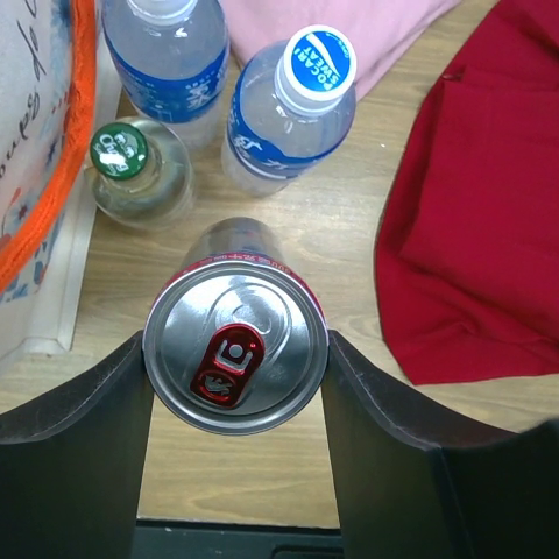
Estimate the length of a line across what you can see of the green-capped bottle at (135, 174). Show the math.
Real span ≈ 6.1 cm
Opposite edges: (86, 178), (192, 170)
Span in pixels = √((192 − 86)² + (178 − 170)²) = 106 px
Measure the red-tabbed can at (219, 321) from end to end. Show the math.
Real span ≈ 5.3 cm
Opposite edges: (183, 265), (285, 421)
Span in pixels = √((285 − 183)² + (421 − 265)²) = 186 px
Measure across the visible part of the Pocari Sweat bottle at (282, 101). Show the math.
Real span ≈ 5.8 cm
Opposite edges: (252, 59), (324, 157)
Span in pixels = √((324 − 252)² + (157 − 59)²) = 122 px
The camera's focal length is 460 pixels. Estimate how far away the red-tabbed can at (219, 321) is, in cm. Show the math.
Distance = focal length × real span / span in pixels = 460 × 5.3 / 186 = 13.1 cm
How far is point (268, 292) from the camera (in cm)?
12.5
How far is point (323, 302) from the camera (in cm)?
40.2
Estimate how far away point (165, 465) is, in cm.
39.9
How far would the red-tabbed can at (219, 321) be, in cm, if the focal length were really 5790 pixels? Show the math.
Distance = focal length × real span / span in pixels = 5790 × 5.3 / 186 = 165.0 cm
